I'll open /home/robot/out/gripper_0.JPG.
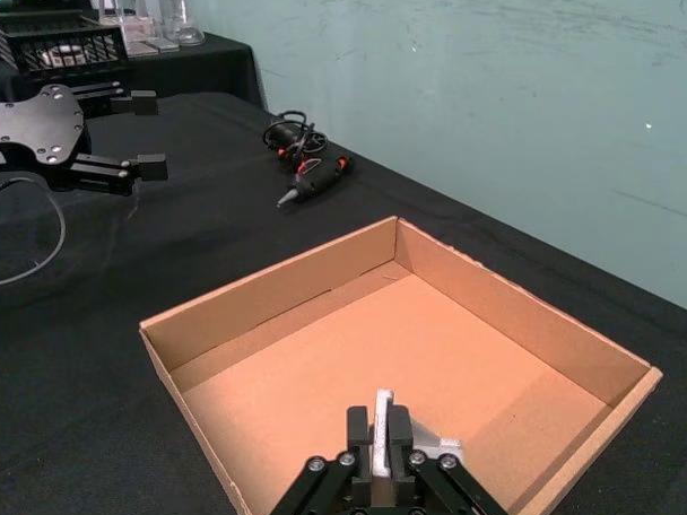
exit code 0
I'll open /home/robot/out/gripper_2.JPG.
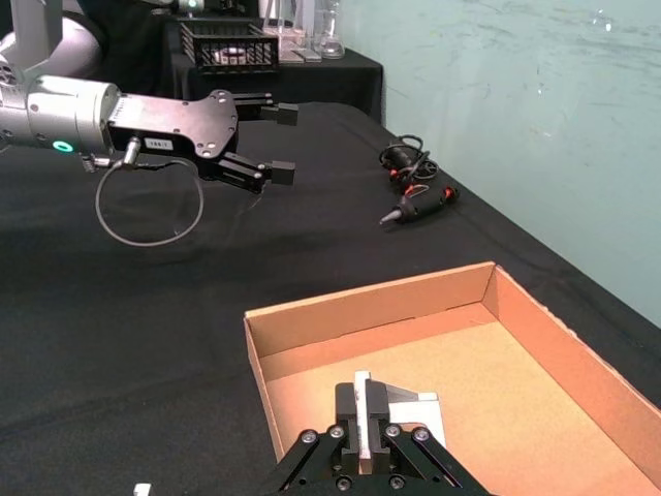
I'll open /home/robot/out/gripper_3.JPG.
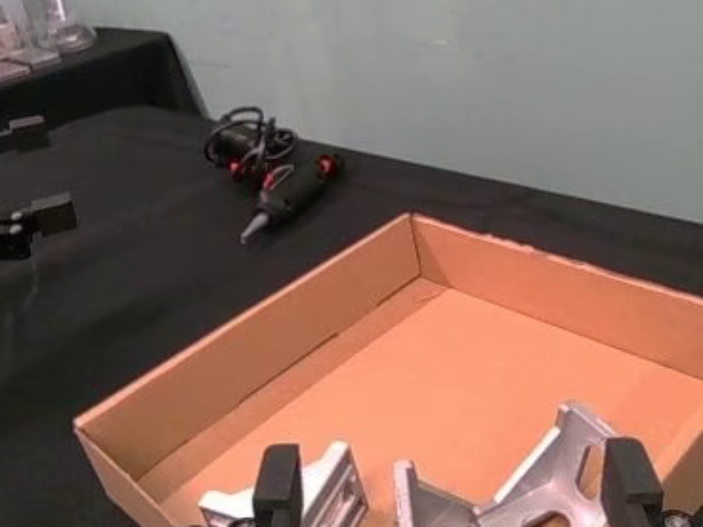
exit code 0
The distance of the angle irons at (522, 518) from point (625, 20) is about 567 mm.
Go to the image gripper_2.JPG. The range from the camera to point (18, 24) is 254 mm.
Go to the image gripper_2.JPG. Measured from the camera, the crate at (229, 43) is 1019 mm away.
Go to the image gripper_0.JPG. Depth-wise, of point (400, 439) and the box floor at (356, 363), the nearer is point (400, 439).
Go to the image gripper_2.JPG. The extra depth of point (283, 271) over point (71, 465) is 148 mm.
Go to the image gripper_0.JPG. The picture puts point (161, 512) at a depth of 207 mm.
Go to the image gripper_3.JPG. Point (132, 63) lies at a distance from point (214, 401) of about 1084 mm.
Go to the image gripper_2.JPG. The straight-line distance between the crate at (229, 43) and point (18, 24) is 854 mm.
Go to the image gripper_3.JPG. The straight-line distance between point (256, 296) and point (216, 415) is 110 mm.
